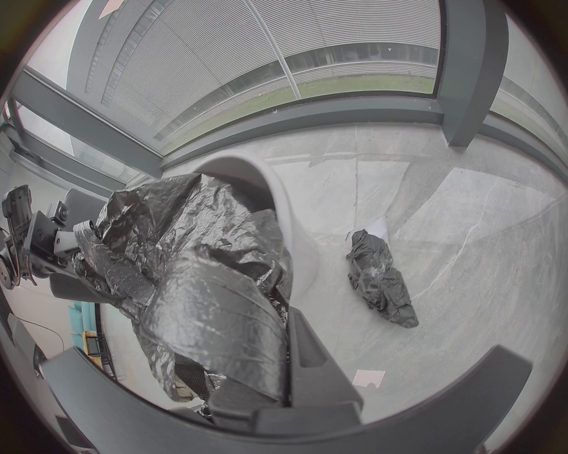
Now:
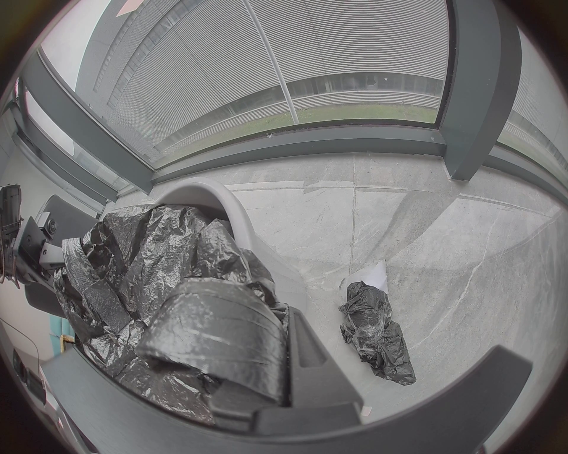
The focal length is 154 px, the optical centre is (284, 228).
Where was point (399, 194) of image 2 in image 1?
[398, 159]
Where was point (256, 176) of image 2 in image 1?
[264, 150]
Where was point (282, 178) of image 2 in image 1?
[290, 151]
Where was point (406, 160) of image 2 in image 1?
[405, 129]
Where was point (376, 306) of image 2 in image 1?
[377, 251]
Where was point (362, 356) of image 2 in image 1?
[368, 302]
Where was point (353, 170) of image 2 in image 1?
[354, 139]
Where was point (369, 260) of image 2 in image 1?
[372, 217]
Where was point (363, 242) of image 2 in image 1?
[366, 202]
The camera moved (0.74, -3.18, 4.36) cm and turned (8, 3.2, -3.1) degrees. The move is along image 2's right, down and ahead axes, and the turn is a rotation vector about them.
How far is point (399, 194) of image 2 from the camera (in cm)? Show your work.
Match in image 1: (398, 159)
Lens distortion: too large to triangulate
Estimated depth ≈ 29.3 cm
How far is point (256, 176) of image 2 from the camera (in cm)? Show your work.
Match in image 1: (264, 150)
Lens distortion: too large to triangulate
Estimated depth ≈ 46.5 cm
